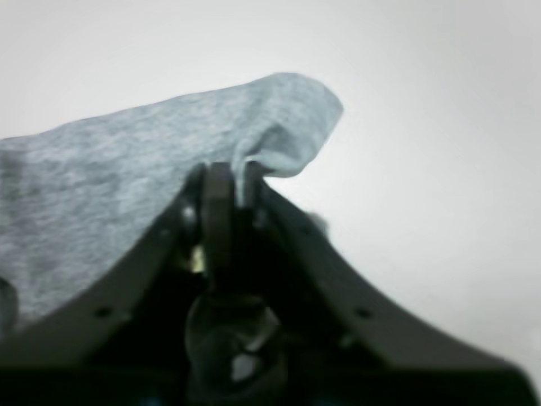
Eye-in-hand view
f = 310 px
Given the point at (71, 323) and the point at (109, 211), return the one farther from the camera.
the point at (109, 211)
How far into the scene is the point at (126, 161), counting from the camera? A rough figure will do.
4 inches
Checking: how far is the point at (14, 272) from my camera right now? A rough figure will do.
4 inches
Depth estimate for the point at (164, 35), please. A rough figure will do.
5 inches
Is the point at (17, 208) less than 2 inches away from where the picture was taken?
no
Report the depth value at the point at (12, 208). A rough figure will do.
4 inches
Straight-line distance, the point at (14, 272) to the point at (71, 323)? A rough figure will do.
3 inches
